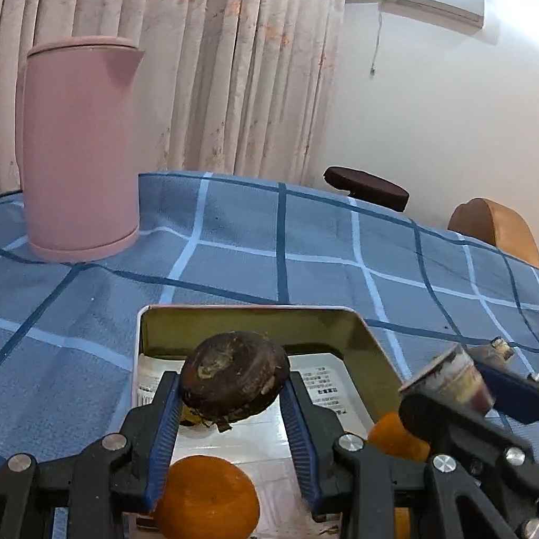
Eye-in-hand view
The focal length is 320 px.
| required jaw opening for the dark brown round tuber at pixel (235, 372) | 3.4 centimetres. |
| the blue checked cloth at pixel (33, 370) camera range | 18.4 centimetres. |
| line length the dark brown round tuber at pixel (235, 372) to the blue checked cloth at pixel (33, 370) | 15.6 centimetres. |
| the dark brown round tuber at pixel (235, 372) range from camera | 10.4 centimetres. |
